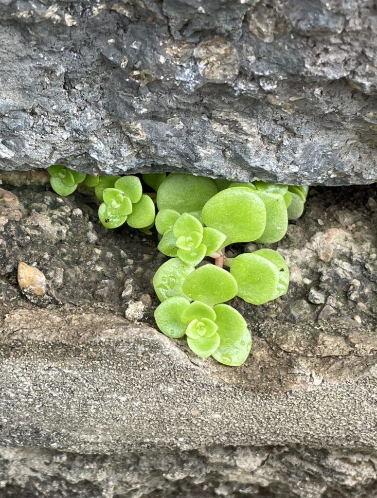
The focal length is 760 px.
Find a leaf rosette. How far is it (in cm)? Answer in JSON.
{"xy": [206, 329], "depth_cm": 21.8}
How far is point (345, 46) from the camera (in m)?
0.189
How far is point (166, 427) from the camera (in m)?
0.226
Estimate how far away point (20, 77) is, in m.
0.205
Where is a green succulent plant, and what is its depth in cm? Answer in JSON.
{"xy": [197, 240], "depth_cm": 22.7}
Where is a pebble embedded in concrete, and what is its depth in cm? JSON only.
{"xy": [31, 279], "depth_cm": 22.5}
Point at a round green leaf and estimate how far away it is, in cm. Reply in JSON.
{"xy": [236, 214], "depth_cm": 22.8}
